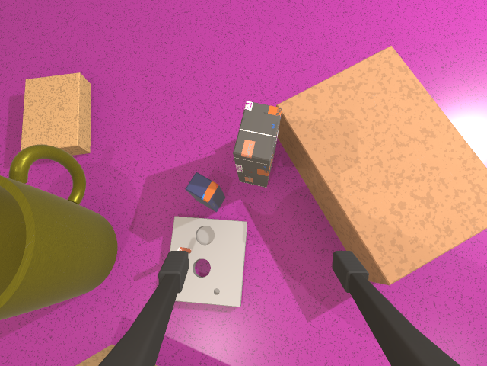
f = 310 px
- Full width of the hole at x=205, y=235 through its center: 1.6cm
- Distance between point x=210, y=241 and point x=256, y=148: 10.3cm
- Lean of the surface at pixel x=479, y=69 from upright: 90 deg
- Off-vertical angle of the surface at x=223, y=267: 90 deg
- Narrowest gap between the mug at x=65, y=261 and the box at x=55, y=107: 3.0cm
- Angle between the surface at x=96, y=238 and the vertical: 3 deg
